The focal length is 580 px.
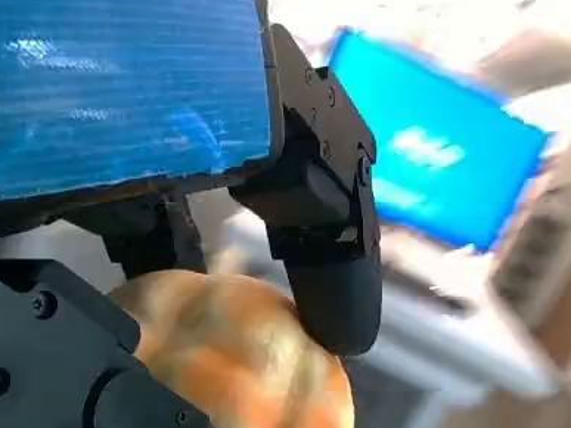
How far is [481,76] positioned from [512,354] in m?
3.708

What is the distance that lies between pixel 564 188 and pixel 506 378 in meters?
2.911

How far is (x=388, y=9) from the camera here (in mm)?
4375

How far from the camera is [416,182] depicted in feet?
4.123

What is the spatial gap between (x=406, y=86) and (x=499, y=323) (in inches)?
22.15

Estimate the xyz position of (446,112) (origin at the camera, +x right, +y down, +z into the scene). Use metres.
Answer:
(0.336, -0.210, 1.234)

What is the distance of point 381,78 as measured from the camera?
1204 mm

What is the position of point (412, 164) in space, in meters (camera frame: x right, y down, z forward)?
(0.270, -0.104, 1.248)

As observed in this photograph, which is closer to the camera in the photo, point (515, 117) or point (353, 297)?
point (353, 297)

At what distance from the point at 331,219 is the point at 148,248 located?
2.10 inches

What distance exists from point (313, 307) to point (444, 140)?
1167 millimetres

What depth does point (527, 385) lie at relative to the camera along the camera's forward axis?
1091mm

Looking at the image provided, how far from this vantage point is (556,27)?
425.2 cm

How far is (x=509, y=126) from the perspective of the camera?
1.252 m

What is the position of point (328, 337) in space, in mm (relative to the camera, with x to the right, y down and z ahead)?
(10, 30, 140)

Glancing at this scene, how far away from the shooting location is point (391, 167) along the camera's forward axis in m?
1.243

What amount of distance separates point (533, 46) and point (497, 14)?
0.357 metres

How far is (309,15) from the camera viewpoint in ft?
14.425

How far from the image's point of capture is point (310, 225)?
13.5 cm
